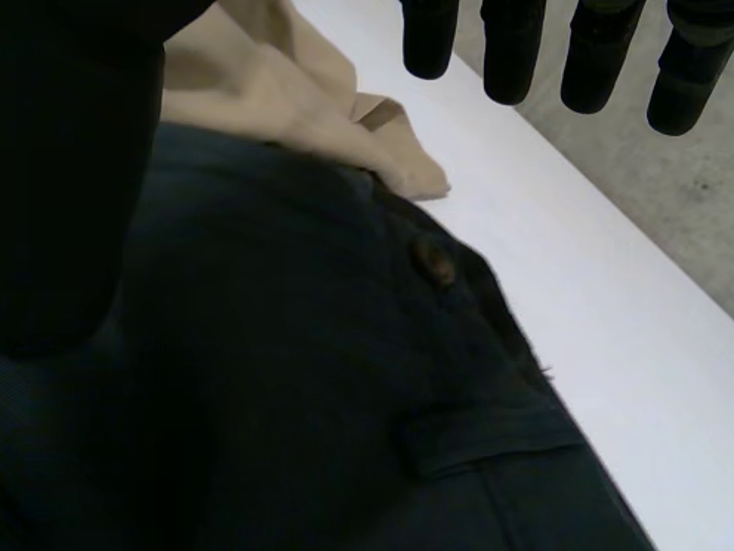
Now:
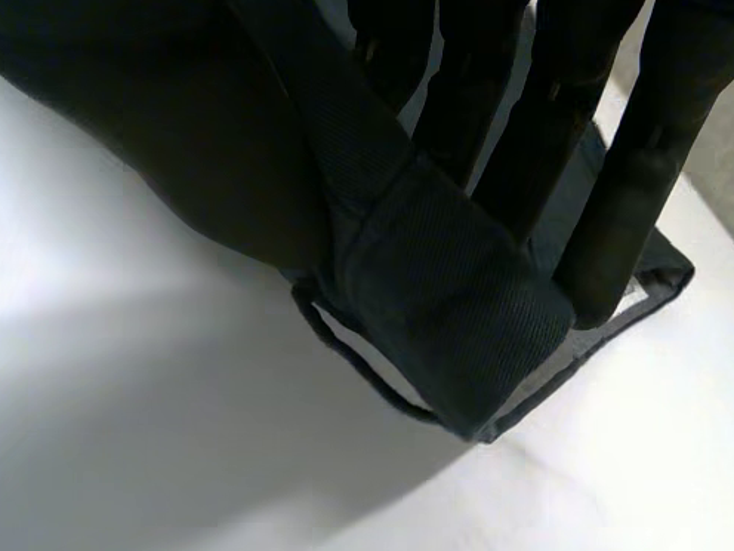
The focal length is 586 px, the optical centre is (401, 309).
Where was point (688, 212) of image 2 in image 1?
[593, 211]
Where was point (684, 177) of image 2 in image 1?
[585, 178]
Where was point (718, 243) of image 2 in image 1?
[626, 235]
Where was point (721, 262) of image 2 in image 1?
[630, 253]
